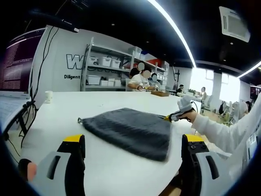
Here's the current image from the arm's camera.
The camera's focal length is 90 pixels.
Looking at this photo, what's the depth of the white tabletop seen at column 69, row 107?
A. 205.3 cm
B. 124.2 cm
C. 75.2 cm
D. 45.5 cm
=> D
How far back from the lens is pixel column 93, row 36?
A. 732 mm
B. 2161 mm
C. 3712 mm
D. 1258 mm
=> B
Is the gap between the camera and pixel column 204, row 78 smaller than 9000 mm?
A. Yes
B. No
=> A
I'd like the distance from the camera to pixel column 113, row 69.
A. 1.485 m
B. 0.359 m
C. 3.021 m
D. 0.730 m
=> C
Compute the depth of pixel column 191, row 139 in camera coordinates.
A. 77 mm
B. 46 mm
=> A
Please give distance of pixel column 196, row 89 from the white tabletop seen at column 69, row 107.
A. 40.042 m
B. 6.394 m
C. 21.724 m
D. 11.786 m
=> B
